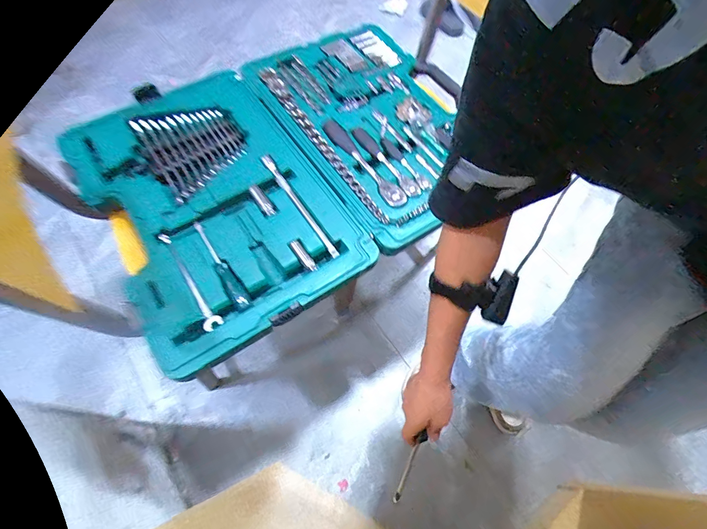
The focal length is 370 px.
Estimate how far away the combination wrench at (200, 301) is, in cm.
60.1
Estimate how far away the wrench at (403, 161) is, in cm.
72.7
